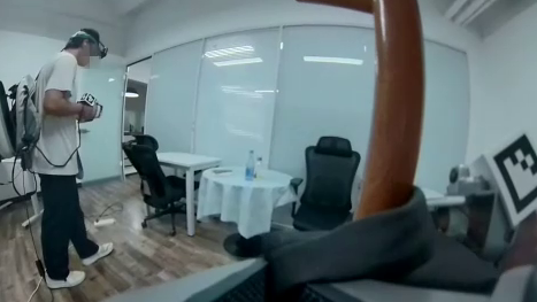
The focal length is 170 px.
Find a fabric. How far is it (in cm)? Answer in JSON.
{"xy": [243, 201], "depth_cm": 116.5}
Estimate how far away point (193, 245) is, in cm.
155.9
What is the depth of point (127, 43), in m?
2.46
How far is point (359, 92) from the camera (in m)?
1.57
